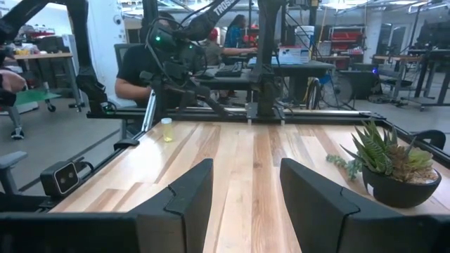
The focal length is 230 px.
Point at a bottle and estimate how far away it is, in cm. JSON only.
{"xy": [166, 121], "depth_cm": 62.9}
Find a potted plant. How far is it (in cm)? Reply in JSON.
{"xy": [401, 176], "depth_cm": 34.4}
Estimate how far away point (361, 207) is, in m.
0.061
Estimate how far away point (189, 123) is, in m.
0.774
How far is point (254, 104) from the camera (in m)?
0.859
